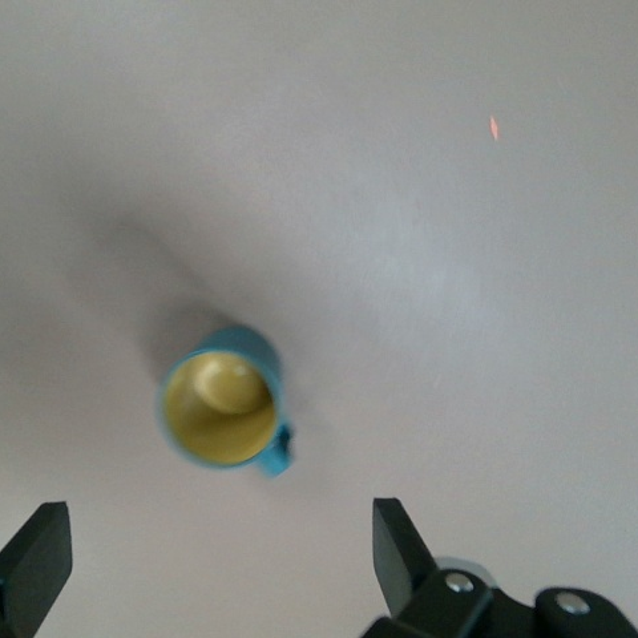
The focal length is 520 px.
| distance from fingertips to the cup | 24.7cm |
